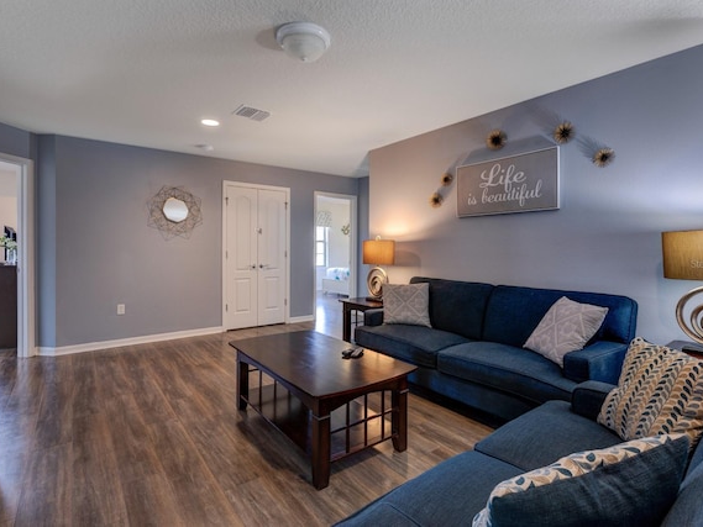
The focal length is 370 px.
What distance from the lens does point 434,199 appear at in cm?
398

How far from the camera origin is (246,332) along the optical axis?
5.24m

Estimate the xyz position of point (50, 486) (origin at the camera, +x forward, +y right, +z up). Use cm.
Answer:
(187, -155, -115)

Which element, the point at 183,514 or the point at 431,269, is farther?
the point at 431,269

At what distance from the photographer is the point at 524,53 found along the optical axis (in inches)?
95.7

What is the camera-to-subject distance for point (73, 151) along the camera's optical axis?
411 centimetres

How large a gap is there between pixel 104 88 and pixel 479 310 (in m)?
3.53

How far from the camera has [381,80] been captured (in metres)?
2.77

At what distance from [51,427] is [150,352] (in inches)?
69.4

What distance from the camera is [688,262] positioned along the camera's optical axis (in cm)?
209

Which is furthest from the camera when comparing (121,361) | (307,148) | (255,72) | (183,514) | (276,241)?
(276,241)

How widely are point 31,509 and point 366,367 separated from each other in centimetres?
178

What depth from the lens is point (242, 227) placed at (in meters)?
5.35

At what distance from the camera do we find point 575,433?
1557 millimetres

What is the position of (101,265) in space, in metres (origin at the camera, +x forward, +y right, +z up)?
(4.32, -2.94, -0.03)

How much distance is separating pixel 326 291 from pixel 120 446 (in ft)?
23.8

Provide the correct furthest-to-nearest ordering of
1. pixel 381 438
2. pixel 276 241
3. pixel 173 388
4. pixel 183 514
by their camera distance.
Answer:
pixel 276 241 > pixel 173 388 > pixel 381 438 > pixel 183 514

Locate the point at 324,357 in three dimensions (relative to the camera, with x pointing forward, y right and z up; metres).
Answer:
(2.50, -0.19, -0.63)

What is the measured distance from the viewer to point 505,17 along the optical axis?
2.05m

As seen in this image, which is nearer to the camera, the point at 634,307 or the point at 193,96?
the point at 634,307

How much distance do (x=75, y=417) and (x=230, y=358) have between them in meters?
1.56

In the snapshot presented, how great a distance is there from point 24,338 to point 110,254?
1215 mm

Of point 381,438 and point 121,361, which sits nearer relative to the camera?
point 381,438
